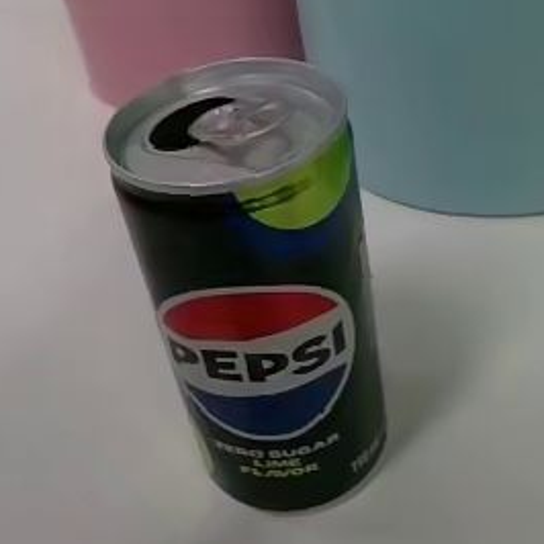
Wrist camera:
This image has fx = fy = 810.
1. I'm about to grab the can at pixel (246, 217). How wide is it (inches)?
1.8
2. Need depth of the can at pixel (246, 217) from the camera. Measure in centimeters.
15.3
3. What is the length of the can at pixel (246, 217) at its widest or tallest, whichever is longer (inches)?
4.4
